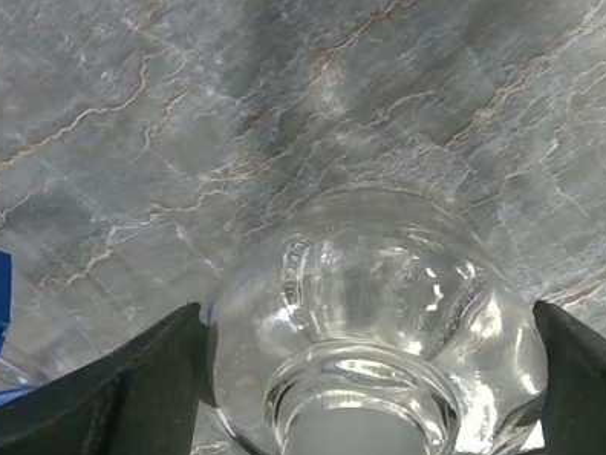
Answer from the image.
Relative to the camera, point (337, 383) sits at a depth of 114 millimeters.
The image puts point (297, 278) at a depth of 124 millimeters.
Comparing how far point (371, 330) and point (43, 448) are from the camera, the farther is point (371, 330).
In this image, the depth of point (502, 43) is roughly 131 millimeters.
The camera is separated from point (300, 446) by 109 millimeters.
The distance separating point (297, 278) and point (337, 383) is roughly 23 millimeters.
